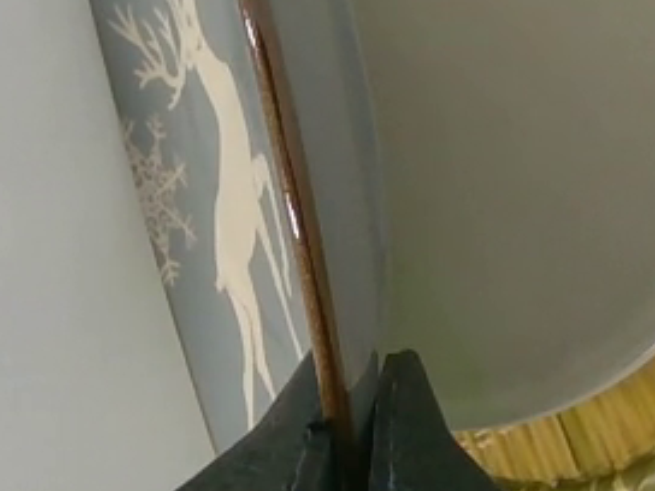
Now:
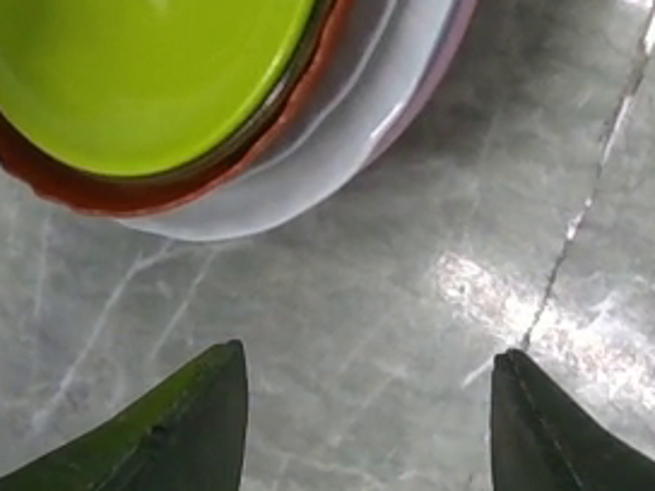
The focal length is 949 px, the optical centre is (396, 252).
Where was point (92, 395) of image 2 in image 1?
out of view
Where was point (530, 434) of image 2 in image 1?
on the gripper
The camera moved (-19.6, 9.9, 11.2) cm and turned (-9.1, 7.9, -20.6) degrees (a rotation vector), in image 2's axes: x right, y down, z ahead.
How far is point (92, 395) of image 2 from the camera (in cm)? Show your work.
In image 1: out of view, so can't triangulate
Estimated depth ≈ 40.1 cm
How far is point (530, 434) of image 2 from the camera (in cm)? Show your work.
In image 1: it moves with the camera, so can't triangulate
Estimated depth ≈ 10.5 cm
